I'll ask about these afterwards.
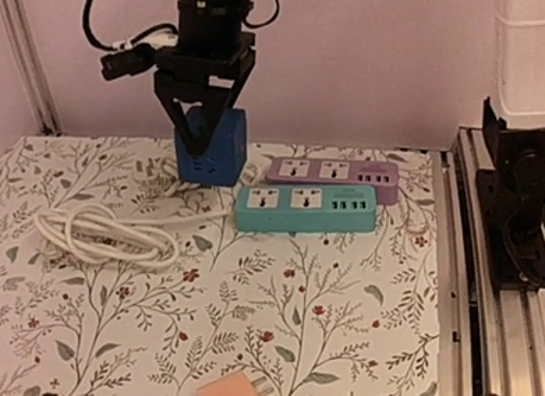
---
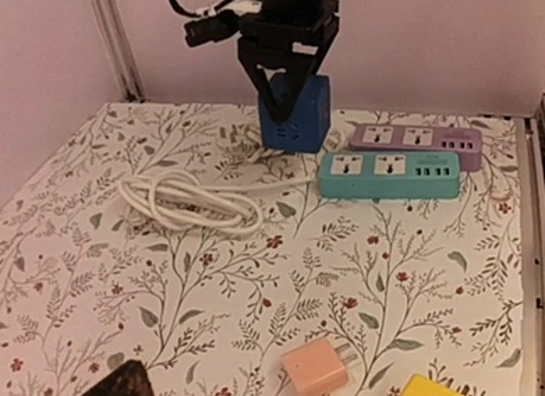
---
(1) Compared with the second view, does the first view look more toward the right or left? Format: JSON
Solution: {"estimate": "right"}
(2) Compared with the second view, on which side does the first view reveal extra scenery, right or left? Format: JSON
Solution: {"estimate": "right"}
